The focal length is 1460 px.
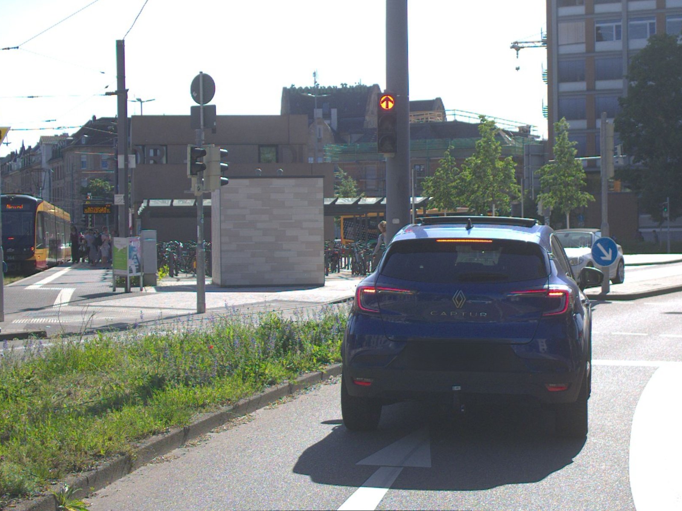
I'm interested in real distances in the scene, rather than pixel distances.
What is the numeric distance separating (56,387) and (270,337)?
9.62 ft

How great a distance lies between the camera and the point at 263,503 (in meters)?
8.15

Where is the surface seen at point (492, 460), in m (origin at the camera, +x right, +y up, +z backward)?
(1.00, -1.35, -9.71)

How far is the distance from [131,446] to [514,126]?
49034 millimetres

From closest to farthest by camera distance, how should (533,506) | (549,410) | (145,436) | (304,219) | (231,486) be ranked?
1. (533,506)
2. (231,486)
3. (145,436)
4. (549,410)
5. (304,219)

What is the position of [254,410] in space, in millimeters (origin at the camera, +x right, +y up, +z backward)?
(-677, -1209, -11465)

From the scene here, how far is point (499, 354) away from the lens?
33.2 feet

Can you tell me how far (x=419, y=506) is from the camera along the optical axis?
8.09 meters

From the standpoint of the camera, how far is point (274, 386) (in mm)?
12625

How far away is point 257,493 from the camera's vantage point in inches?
328

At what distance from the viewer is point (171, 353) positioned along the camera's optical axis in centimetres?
1442

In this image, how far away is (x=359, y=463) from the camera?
31.4ft

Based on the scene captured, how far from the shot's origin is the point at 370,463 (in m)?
9.63

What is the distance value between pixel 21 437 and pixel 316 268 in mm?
28562

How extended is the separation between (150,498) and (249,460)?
1395mm

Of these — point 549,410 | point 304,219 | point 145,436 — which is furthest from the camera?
point 304,219

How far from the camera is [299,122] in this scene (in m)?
76.0

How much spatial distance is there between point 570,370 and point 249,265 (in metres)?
28.0

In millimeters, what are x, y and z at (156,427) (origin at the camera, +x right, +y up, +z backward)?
(-1217, -1128, -9669)

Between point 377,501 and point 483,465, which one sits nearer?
point 377,501

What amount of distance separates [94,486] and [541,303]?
3517 millimetres

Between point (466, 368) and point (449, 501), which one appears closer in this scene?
point (449, 501)

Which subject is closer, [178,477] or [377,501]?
[377,501]
